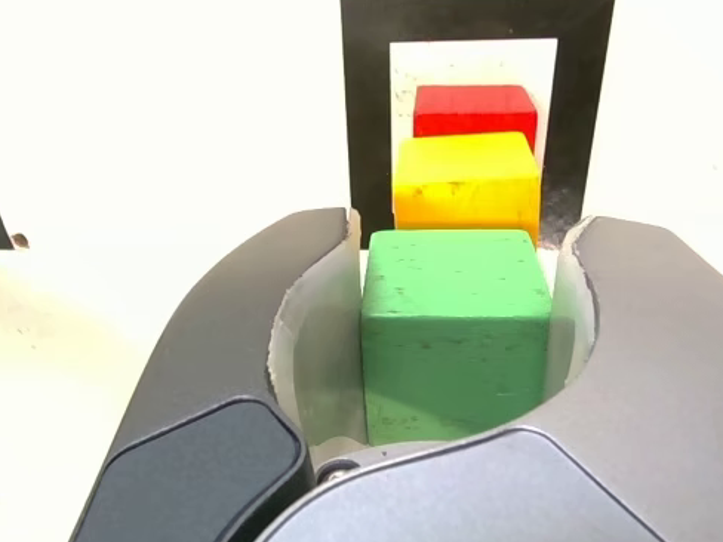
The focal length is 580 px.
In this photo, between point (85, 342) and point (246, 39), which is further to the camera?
point (85, 342)

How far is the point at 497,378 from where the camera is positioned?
114 mm

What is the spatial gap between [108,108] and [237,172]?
5.8 centimetres

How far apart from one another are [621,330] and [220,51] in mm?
192

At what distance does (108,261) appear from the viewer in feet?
0.900

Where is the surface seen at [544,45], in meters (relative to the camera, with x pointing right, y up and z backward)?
(0.064, 0.079, -0.201)

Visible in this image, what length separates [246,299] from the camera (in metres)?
0.090

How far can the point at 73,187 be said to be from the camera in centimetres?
25.7

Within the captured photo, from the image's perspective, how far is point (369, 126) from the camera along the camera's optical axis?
0.737ft

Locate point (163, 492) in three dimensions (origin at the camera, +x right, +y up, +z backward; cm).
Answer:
(-2.2, -2.5, -6.5)

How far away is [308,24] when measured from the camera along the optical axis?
208mm

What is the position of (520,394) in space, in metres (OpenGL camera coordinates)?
(0.032, -0.024, -0.115)

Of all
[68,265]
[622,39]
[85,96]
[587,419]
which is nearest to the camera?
[587,419]

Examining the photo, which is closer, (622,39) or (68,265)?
(622,39)

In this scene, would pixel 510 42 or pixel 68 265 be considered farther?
pixel 68 265

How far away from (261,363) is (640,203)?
194mm

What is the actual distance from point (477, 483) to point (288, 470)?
21 mm

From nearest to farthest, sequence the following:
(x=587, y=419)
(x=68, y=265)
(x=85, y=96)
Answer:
(x=587, y=419), (x=85, y=96), (x=68, y=265)

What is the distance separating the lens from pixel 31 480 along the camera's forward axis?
1.209 ft

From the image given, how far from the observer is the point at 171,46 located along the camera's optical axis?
0.220m

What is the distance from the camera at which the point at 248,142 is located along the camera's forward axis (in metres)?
0.234

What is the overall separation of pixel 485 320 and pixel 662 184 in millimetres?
149

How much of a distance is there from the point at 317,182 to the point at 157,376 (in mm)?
168
